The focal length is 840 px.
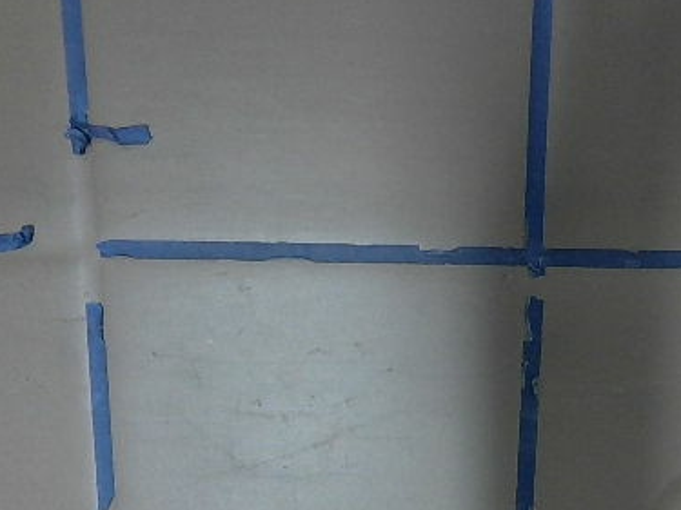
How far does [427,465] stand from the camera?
1.532 ft

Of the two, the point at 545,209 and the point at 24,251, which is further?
the point at 24,251

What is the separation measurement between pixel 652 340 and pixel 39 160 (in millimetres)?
342

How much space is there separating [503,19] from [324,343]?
19.5 centimetres

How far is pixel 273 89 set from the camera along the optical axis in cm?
44.8

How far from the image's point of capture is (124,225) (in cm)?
46.7

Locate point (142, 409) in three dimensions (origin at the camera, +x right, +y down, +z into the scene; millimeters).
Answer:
(-110, 87, 481)

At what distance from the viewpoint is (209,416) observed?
18.79 inches

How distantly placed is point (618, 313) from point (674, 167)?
0.08 meters

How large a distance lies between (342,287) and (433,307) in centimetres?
5.0

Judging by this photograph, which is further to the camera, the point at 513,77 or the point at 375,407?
the point at 375,407

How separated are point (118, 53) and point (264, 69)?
7.4 cm

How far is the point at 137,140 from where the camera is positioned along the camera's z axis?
46.0 centimetres

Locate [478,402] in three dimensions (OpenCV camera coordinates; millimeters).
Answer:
(76, 82, 458)

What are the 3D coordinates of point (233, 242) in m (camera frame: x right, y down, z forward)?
(-0.057, -0.006, 0.461)

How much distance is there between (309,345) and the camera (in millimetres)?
465

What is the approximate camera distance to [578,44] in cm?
42.7

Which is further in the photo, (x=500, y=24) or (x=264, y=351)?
(x=264, y=351)

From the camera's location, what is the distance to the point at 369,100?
1.453 feet

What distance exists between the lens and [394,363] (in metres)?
0.46

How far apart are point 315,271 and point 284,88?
96 mm
